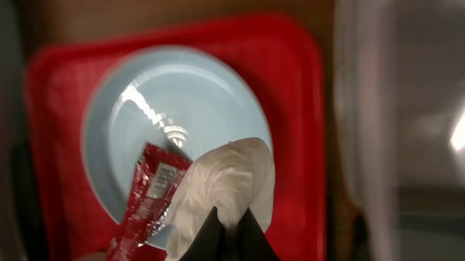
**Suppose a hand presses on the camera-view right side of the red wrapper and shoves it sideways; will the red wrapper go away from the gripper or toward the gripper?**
away from the gripper

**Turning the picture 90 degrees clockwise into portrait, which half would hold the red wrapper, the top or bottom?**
top

